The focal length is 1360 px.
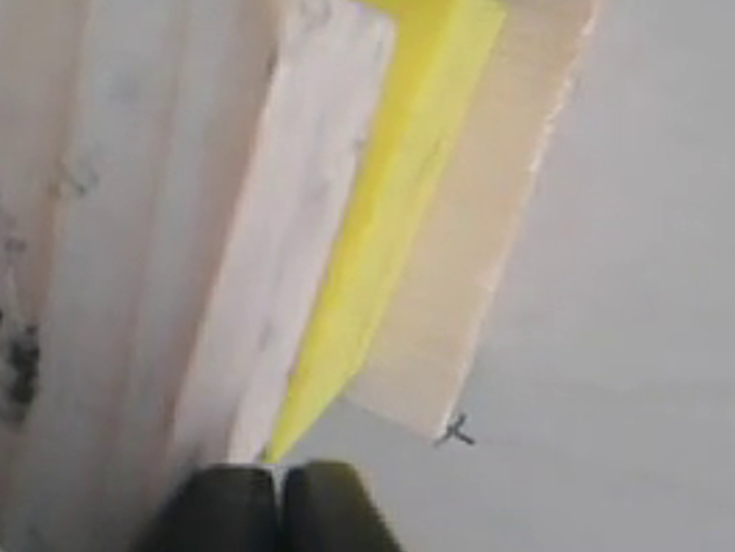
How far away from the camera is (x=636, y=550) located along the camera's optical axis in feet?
0.962

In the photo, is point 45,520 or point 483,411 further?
point 483,411

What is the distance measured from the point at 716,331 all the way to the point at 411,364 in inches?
3.89

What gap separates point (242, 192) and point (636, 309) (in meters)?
0.197

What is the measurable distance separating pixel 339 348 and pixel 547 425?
0.133 m

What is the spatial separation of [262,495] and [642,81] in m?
0.192

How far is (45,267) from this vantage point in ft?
0.338

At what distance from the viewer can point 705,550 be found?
291 millimetres

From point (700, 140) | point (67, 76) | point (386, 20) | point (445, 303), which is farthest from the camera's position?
point (700, 140)

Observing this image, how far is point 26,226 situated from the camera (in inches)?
4.05

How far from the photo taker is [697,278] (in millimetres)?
284

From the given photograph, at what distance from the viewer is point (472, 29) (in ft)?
0.548

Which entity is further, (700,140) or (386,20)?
(700,140)

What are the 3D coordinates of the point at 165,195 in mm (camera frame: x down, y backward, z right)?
(-6, -101, -15)

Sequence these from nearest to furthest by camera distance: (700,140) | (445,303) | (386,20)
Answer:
(386,20), (445,303), (700,140)

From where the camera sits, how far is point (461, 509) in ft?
0.980

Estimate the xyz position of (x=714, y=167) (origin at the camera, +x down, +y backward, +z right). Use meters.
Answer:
(-0.022, -0.281, 0.069)

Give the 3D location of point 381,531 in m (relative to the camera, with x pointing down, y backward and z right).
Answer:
(0.019, -0.105, 0.001)

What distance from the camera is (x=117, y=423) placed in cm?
10.4

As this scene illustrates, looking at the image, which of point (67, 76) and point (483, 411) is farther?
point (483, 411)

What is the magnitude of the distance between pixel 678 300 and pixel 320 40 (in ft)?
0.625

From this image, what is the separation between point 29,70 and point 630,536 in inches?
8.62

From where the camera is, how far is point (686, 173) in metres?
0.282
